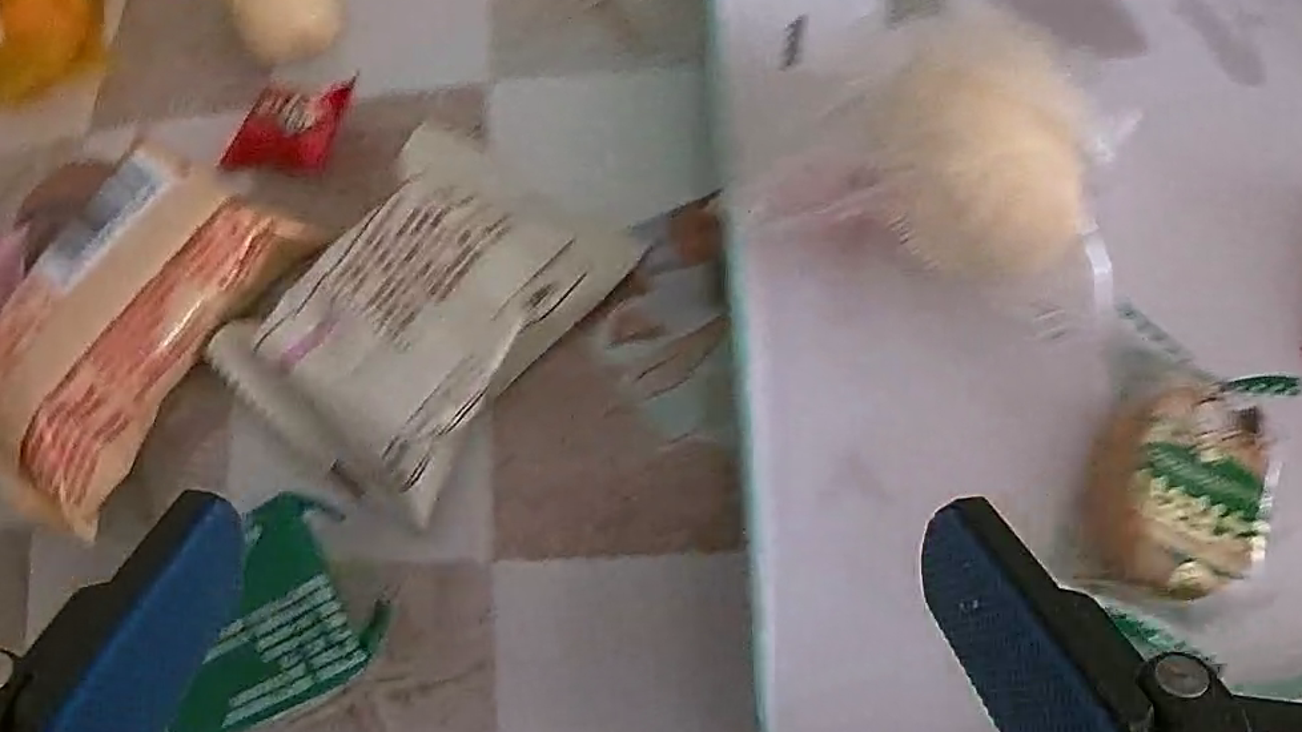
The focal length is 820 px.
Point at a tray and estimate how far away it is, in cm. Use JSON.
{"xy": [900, 674], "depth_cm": 15.3}
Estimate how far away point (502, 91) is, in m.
0.21
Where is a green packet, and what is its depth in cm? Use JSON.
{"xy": [284, 650], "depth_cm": 14.4}
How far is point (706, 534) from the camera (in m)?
0.17
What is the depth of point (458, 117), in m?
0.21
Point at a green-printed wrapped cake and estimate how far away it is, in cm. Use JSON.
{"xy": [1186, 485], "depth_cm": 13.9}
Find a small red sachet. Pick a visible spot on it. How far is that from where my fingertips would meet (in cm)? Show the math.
Where the fingertips would meet: pixel (582, 483), depth ≈ 12.9 cm
Small red sachet: pixel (288, 125), depth ≈ 19.8 cm
Forward = object depth − fingertip depth = 19.8 − 12.9 = 6.9 cm
Right of the fingertips ≈ -7.4 cm
Down from the fingertips ≈ -7.0 cm
Straight-line distance = √(forward² + right² + down²) = √(6.9² + (-7.4)² + (-7.0)²) = 12.3 cm
